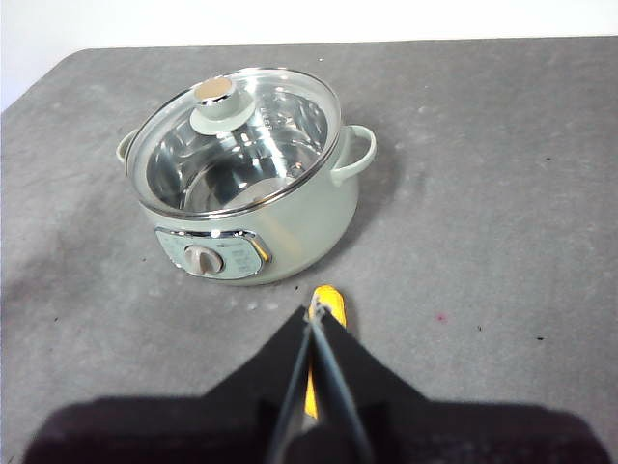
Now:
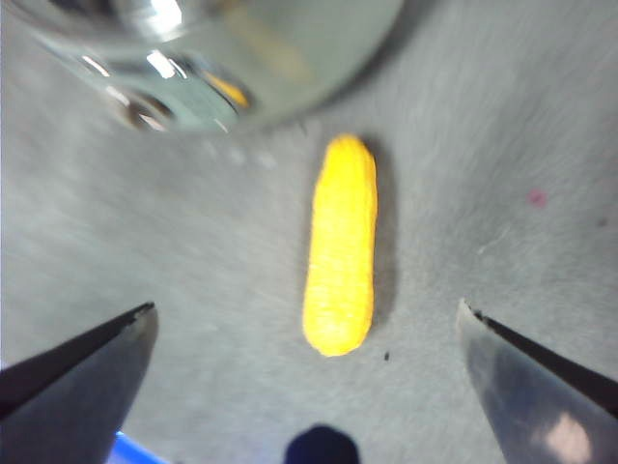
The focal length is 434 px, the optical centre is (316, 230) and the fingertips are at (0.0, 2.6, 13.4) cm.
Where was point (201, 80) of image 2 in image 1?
[247, 241]
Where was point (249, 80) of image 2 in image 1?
[271, 245]
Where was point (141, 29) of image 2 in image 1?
[214, 214]
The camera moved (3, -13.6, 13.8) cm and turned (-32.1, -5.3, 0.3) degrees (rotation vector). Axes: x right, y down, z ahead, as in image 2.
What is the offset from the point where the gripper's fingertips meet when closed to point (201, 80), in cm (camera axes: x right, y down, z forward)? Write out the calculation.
Match in image 1: (247, 241)
Lens distortion: small
Corrected for the turn = (247, 241) rotated by (32.1, 5.3, -0.3) degrees = (280, -26)
Parallax in y = -26 - 80 = -106 px
Pixels from centre = -26 - 230 = -256 px
Depth = (focal length * move down - pixels from centre * move ahead) / parallax = (434 * (-13.6) - (-256) * 13.8) / (-106) = (-5902.4 - (-3532.8)) / (-106) = -2369.6 / (-106) = 22.4 cm
Right of the camera = (x - centre x) * depth / focal length = (201 - 316) * 22.4 / 434 = -5.9 cm
Down from the camera = (y - centre y) * depth / focal length = (80 - 230) * 22.4 / 434 = -7.7 cm
Offset = (right, down, depth) - fingertips = (-5.9, -7.7, 22.4) - (0.0, 2.6, 13.4) = (-5.9, -10.3, 9.0) cm
Between the fingers? no
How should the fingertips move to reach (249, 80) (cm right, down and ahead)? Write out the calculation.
Match in image 1: (271, 245)
Lens distortion: small
Corrected for the turn = (271, 245) rotated by (32.1, 5.3, -0.3) degrees = (308, -21)
Parallax in y = -21 - 80 = -101 px
Pixels from centre = -21 - 230 = -251 px
Depth = (focal length * move down - pixels from centre * move ahead) / parallax = (434 * (-13.6) - (-251) * 13.8) / (-101) = (-5902.4 - (-3463.8)) / (-101) = -2438.6 / (-101) = 24.1 cm
Right of the camera = (x - centre x) * depth / focal length = (249 - 316) * 24.1 / 434 = -3.7 cm
Down from the camera = (y - centre y) * depth / focal length = (80 - 230) * 24.1 / 434 = -8.3 cm
Offset = (right, down, depth) - fingertips = (-3.7, -8.3, 24.1) - (0.0, 2.6, 13.4) = (-3.7, -10.9, 10.7) cm
Between the fingers? no
